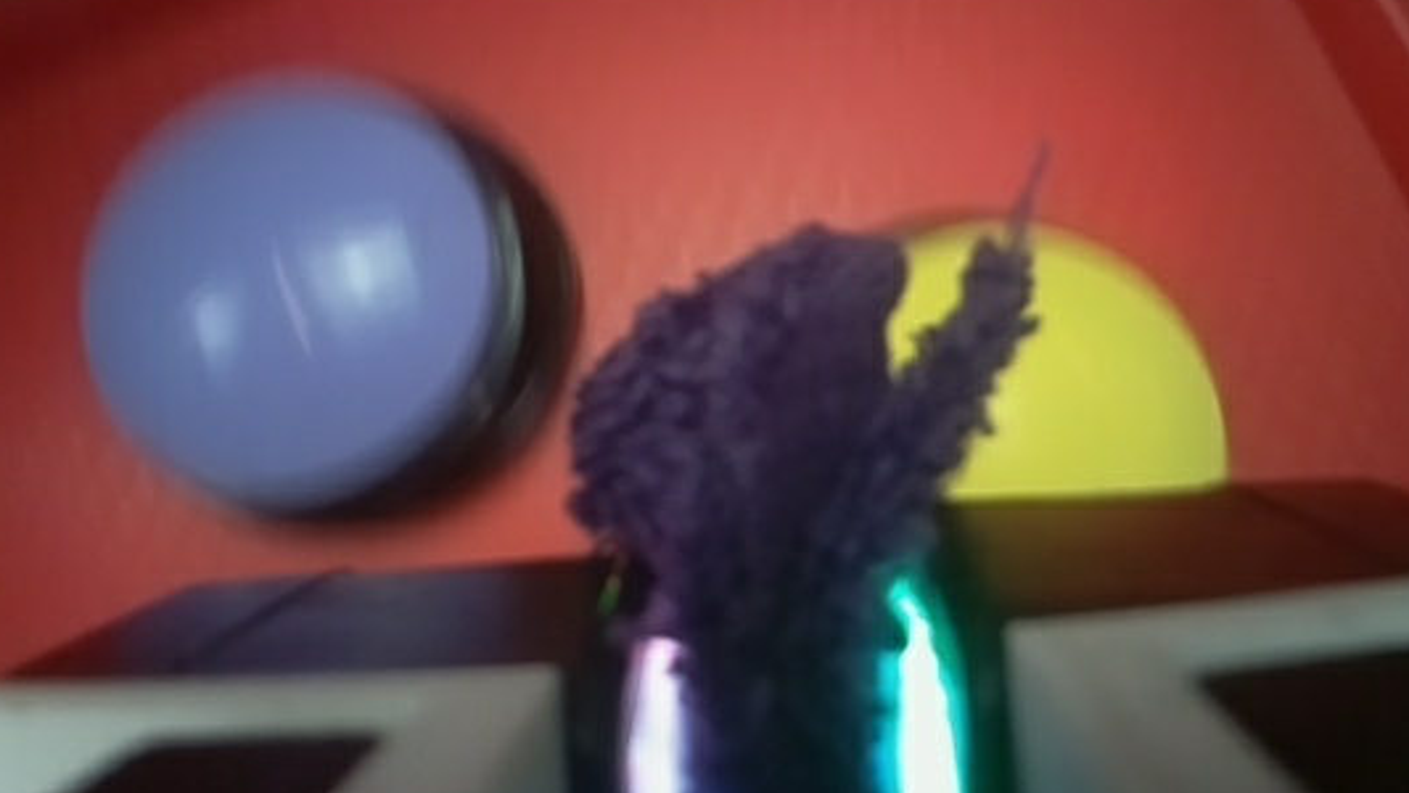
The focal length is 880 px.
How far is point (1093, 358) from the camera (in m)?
0.145
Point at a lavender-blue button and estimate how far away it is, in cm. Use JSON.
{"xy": [297, 289], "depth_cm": 14.3}
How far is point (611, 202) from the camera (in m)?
0.179
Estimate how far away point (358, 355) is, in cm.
14.3
